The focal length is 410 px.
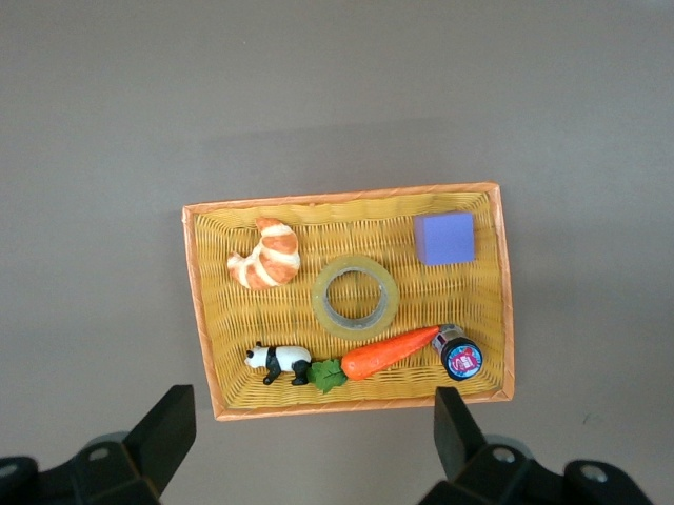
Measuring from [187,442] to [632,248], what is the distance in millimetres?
637

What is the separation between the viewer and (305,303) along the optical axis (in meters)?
0.577

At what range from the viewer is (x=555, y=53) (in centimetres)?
54.3

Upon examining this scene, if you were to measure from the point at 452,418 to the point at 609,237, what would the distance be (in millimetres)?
566

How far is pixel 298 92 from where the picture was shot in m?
0.549

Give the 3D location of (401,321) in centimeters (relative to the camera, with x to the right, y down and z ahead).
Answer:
(8.7, 9.1, 57.8)

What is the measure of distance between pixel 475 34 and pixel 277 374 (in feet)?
1.736

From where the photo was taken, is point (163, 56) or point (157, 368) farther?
point (157, 368)

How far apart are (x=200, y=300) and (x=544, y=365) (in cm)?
49.1

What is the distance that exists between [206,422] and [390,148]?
18.70 inches

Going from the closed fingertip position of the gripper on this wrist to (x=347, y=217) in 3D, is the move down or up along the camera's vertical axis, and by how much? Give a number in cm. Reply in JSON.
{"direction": "up", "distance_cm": 11.6}

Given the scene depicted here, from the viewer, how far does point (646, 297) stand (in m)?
0.579

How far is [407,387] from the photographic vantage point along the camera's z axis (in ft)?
1.808

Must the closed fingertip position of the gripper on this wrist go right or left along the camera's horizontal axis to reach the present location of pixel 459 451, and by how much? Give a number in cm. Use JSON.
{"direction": "right", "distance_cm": 4.5}

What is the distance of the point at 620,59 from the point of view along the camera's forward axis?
0.544m

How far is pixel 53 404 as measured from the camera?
0.596 metres

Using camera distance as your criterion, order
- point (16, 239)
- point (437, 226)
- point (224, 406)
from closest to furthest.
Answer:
point (437, 226), point (224, 406), point (16, 239)

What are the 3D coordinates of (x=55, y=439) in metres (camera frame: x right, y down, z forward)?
(-0.424, 0.271, 0.602)

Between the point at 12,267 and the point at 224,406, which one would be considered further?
the point at 12,267

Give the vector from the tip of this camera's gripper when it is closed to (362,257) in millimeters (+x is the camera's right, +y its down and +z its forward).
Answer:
(39, -62, 360)

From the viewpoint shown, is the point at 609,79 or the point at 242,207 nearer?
the point at 242,207

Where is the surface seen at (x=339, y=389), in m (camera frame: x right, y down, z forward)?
(-0.001, 0.181, 0.554)

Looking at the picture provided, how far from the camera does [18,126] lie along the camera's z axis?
0.554 meters

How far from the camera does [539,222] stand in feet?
1.861

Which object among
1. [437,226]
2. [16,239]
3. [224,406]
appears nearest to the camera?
[437,226]

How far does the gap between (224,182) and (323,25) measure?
24.8 cm

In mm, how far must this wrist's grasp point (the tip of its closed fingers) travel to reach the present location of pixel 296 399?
402
